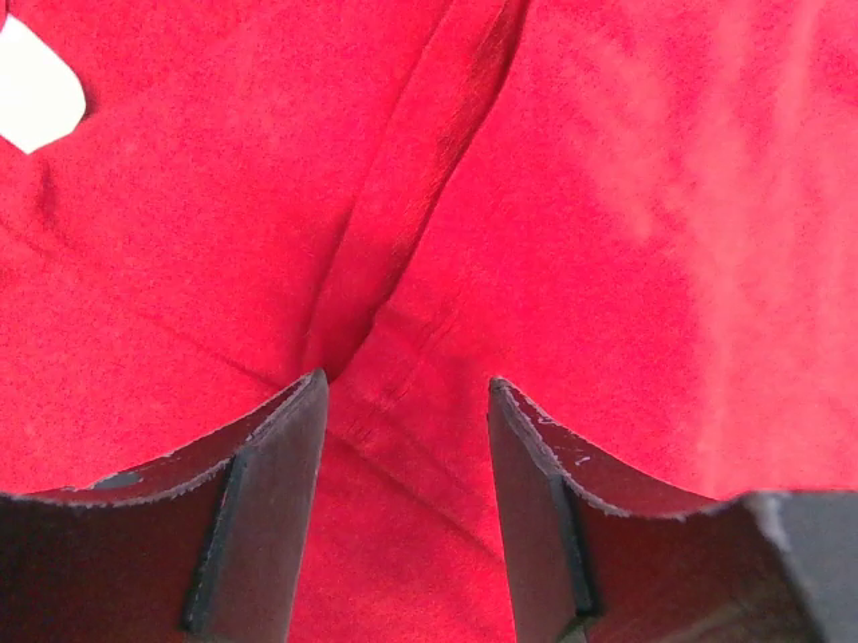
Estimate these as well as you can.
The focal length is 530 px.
Input: For someone facing the lens head-on, which arm, left or right, could reach the white tag near (43, 103) without crossing their body?
Output: right
Input: From the camera's view, which side of the gripper is the white tag near (43, 103) on, right or left?
Output: left
